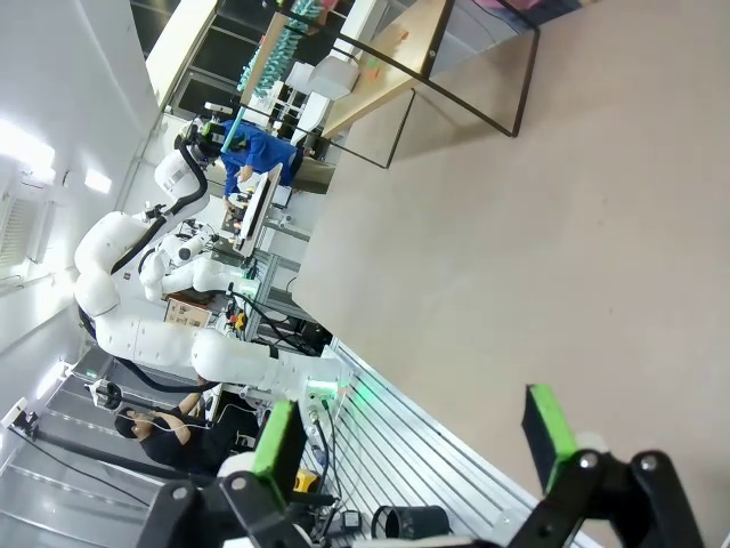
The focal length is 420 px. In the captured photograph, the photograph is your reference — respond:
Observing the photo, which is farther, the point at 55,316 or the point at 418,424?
the point at 55,316

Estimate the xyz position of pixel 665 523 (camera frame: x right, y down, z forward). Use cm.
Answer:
(6.5, 5.0, 5.9)

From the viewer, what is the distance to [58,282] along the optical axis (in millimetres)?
3569

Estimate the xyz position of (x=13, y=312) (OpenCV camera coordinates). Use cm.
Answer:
(-291.0, 21.7, 263.7)

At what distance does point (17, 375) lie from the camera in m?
3.052

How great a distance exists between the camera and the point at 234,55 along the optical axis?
4309mm

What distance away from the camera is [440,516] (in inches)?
22.46

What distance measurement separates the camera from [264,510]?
0.260ft

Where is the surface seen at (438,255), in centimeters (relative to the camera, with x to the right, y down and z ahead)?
(11.5, -4.5, 58.3)

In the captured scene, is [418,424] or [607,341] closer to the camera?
[607,341]

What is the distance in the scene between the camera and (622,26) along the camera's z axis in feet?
1.142

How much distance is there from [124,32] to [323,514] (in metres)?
3.704

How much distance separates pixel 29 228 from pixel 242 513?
3592mm

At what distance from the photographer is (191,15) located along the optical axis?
3690 mm

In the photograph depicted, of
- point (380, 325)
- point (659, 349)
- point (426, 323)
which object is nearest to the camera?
point (659, 349)

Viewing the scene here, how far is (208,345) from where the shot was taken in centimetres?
90.8

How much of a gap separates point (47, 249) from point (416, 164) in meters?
3.753

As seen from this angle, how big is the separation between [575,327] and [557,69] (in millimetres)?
341

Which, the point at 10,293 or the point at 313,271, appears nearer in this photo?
the point at 313,271

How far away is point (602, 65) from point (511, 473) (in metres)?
0.456

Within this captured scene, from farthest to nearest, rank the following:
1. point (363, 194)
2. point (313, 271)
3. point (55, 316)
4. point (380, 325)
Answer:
point (55, 316)
point (313, 271)
point (363, 194)
point (380, 325)

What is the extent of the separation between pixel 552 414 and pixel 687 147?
322mm

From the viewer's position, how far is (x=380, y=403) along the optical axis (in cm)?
85.3
